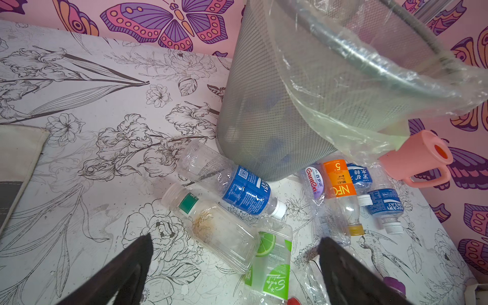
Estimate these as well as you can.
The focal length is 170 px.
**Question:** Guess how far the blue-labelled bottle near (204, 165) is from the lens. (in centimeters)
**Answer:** Approximately 35.1 centimeters.

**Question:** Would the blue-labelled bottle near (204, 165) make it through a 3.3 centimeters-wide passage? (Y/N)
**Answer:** N

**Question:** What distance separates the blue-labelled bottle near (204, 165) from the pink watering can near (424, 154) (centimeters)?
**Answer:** My estimate is 56.0 centimeters.

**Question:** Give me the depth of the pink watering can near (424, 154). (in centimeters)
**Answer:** Around 44.0 centimeters.

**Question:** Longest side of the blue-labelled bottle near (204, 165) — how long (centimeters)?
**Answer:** Somewhere around 22.8 centimeters.

